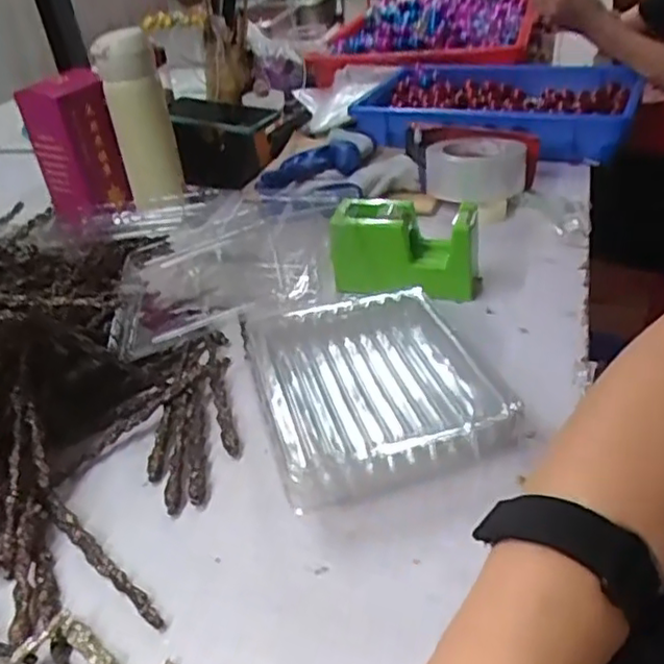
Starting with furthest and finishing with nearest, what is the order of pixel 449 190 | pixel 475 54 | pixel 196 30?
pixel 196 30 > pixel 475 54 > pixel 449 190

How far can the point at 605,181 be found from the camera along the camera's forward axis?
4.095 feet

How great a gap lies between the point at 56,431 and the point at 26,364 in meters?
0.058

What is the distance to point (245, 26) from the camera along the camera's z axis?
39.80 inches

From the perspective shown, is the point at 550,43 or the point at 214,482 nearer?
the point at 214,482

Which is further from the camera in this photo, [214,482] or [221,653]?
[214,482]

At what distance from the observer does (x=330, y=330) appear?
538mm

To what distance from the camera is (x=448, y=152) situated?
76.3 centimetres

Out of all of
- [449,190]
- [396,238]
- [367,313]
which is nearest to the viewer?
[367,313]

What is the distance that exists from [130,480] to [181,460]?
0.038 metres

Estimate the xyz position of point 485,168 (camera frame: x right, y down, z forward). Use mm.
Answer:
(166, -177, 742)

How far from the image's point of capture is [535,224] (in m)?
0.722

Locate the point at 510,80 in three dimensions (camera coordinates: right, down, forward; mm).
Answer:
(252, -355, 969)

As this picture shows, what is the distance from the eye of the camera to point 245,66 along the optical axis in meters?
1.037

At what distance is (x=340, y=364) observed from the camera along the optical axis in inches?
19.92

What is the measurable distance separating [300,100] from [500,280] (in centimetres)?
56.2

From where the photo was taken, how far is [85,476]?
1.575 feet

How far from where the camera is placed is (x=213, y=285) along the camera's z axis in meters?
0.668

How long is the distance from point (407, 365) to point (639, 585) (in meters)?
0.253

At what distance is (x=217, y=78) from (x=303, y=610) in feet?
2.839

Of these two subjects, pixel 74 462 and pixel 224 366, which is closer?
pixel 74 462

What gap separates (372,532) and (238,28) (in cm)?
84.1

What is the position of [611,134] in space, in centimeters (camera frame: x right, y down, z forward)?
(33.5, -23.7, 82.4)
